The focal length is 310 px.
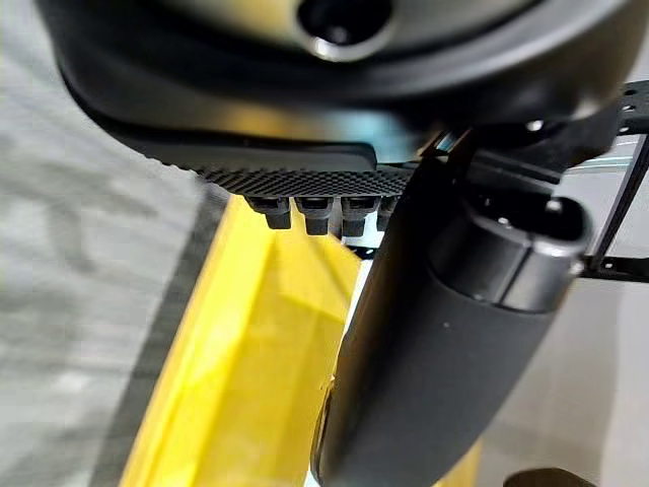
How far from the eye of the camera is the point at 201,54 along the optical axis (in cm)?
4.5

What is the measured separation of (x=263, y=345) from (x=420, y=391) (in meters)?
0.602

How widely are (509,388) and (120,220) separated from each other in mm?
713

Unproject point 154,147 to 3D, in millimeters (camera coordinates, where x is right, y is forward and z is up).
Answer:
(-37, 61, 22)

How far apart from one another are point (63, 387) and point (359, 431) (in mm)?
719

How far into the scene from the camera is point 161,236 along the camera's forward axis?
0.662 m

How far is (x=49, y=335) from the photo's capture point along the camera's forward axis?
52.2 cm

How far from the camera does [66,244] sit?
0.530 m

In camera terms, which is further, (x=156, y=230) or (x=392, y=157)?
(x=156, y=230)

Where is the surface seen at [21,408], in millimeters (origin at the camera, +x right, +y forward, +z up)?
(-535, 496, -254)

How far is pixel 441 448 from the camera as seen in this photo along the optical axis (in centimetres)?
6.8

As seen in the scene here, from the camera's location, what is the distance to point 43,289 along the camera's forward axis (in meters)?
0.510

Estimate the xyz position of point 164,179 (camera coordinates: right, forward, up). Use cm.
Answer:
(-37.8, 65.4, 16.6)

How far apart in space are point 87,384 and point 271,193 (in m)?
0.713

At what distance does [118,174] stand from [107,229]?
108 mm

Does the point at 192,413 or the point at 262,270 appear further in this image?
the point at 262,270

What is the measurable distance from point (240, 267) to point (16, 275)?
0.349 metres

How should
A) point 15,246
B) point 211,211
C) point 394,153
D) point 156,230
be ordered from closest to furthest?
point 394,153, point 15,246, point 156,230, point 211,211

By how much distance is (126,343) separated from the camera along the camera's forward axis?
62.3cm

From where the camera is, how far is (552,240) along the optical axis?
0.156 feet

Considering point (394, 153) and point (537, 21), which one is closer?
point (537, 21)

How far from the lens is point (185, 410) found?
0.473 metres

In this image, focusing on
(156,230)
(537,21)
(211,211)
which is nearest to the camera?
(537,21)
